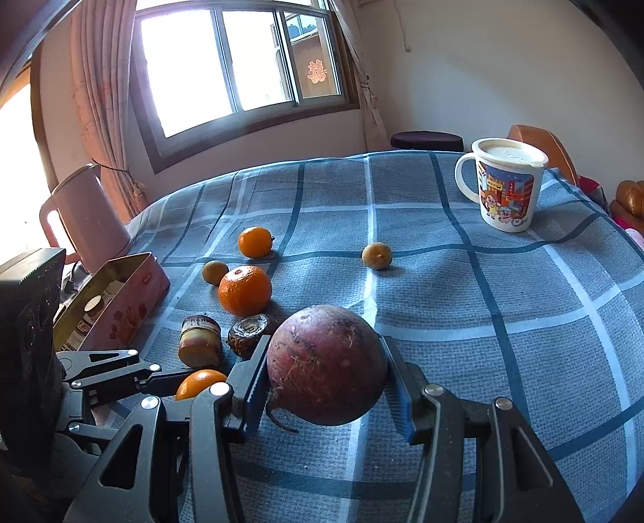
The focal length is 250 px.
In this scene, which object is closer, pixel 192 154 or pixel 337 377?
pixel 337 377

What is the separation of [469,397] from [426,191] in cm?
27.3

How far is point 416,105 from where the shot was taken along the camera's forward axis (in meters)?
1.776

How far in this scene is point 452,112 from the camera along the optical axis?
1615 mm

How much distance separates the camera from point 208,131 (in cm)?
110.6

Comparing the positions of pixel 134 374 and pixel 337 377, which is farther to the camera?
pixel 134 374

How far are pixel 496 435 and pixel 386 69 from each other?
104.31 inches

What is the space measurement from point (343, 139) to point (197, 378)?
2.146 m

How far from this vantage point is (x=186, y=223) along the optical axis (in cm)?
38.7

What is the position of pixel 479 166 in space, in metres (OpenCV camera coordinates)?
(0.175, -0.125, 0.219)

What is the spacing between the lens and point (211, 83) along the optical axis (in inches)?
39.55

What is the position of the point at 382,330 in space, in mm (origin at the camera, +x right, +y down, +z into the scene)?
(39, 36, 162)

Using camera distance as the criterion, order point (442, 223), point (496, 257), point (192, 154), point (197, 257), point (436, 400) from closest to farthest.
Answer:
point (436, 400), point (496, 257), point (442, 223), point (197, 257), point (192, 154)

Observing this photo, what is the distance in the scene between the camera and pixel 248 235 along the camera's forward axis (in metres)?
0.268

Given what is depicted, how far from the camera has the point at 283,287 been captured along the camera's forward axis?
0.746 ft

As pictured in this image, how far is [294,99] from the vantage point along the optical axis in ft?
4.804

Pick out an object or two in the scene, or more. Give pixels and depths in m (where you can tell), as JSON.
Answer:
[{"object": "round purple fruit", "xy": [326, 366], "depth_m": 0.078}, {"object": "pink tin box", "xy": [117, 302], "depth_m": 0.190}, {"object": "pink kettle", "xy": [84, 219]}, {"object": "printed white mug", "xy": [507, 188], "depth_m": 0.199}]

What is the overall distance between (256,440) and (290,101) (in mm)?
1924
